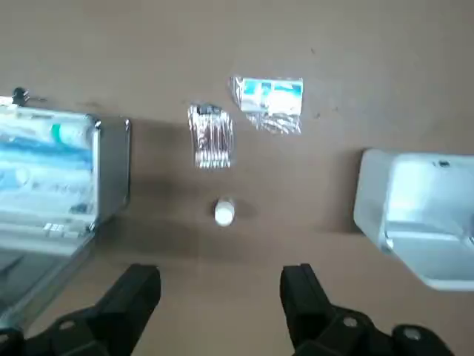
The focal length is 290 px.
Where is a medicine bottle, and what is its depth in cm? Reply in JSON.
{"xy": [224, 212], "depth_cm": 46.7}
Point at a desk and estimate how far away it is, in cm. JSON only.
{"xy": [355, 44], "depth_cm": 45.8}
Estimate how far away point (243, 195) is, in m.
0.52
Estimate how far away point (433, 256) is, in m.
0.37
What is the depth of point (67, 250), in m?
0.38
